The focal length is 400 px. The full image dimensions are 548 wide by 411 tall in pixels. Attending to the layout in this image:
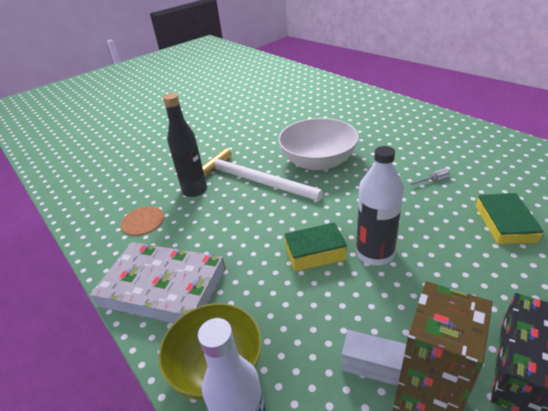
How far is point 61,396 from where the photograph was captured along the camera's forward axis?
5.137 feet

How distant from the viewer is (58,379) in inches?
64.01

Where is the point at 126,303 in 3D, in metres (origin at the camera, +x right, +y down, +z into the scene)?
(-0.242, 0.161, 0.659)

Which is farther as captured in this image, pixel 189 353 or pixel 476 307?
pixel 189 353

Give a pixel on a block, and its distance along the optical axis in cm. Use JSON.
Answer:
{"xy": [372, 357], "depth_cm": 53.3}

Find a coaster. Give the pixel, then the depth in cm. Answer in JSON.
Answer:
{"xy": [142, 220], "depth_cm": 86.1}

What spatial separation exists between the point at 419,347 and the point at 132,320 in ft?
1.526

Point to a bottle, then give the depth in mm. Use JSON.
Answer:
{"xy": [227, 372], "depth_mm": 378}

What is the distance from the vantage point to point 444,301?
421mm

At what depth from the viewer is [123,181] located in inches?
39.16

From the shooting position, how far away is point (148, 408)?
1500 mm

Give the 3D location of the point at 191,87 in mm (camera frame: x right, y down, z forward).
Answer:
(-296, -424, 1442)

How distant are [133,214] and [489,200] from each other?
28.84 inches

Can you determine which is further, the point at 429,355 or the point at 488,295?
the point at 488,295

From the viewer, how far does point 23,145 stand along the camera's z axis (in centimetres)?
119.8

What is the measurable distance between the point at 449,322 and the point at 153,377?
41.5 centimetres

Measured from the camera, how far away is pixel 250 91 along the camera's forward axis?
1.367 meters

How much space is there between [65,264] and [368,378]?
6.629 feet

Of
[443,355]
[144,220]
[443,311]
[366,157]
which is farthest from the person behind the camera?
[366,157]

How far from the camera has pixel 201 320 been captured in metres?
0.611
